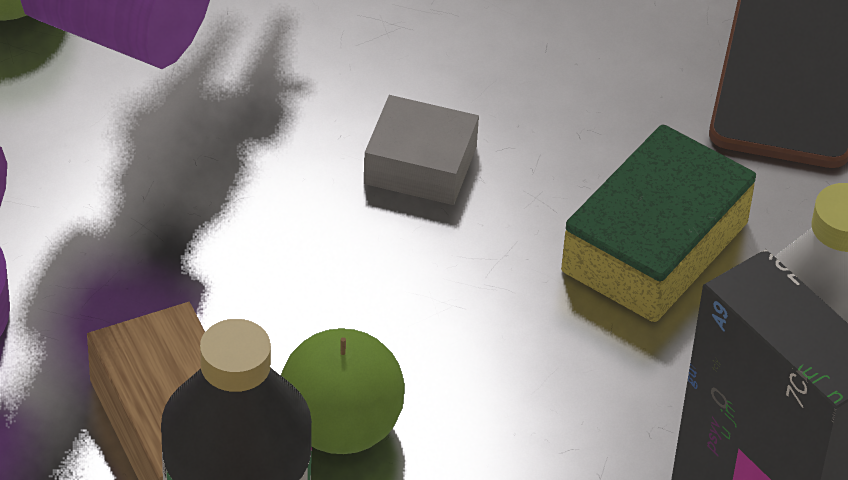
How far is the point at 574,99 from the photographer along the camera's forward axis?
5.314ft

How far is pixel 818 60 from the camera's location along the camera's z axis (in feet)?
5.367

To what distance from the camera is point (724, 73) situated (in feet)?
5.336

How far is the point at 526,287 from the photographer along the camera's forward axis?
1.526 m

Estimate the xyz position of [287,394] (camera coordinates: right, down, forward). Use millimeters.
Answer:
(-59, 67, 1291)

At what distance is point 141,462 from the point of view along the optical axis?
4.636ft

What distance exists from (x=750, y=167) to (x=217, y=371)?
434mm

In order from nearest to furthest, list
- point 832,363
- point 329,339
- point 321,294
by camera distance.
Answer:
point 832,363 → point 329,339 → point 321,294

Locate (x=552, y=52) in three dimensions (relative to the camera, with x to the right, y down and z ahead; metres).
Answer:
(0.071, -0.104, 1.644)

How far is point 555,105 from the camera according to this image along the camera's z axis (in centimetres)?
161.6

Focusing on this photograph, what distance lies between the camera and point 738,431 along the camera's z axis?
132.5 centimetres

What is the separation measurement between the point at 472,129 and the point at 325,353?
7.90 inches

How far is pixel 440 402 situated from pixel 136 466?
0.510 ft

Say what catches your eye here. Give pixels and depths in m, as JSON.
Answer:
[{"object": "sponge", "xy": [657, 222], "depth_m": 1.508}]

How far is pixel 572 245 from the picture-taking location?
4.963ft

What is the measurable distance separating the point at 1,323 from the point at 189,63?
8.55 inches

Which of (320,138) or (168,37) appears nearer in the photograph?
(168,37)

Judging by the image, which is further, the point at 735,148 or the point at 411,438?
the point at 735,148
